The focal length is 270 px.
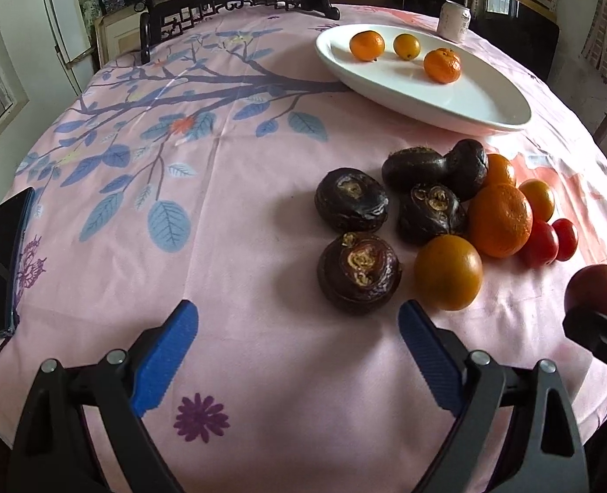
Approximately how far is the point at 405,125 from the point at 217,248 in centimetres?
18.1

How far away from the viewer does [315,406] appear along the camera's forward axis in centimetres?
10.5

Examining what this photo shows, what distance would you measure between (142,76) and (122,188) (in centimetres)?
25.6

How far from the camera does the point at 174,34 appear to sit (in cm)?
35.4

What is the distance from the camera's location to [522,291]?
129 millimetres

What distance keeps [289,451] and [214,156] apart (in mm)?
190

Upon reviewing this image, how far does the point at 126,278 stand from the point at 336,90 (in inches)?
9.42

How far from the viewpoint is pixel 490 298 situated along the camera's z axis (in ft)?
0.421

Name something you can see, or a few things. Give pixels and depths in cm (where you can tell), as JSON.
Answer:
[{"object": "water chestnut", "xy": [359, 271]}, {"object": "black phone", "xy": [1, 265]}, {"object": "orange", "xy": [448, 272], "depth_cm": 11.0}]

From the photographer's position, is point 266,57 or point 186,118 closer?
point 186,118

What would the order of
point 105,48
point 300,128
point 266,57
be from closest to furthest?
1. point 300,128
2. point 266,57
3. point 105,48

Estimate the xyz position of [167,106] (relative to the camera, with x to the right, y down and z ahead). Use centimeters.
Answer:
(-14.2, -14.4, 22.7)

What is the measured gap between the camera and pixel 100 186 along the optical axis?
173 millimetres

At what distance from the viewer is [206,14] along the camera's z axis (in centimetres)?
34.7

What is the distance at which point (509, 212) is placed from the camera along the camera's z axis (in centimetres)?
11.8

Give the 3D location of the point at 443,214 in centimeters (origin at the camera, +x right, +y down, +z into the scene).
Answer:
(7.8, -1.7, 13.5)

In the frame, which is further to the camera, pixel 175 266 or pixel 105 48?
pixel 105 48

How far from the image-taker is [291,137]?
192mm
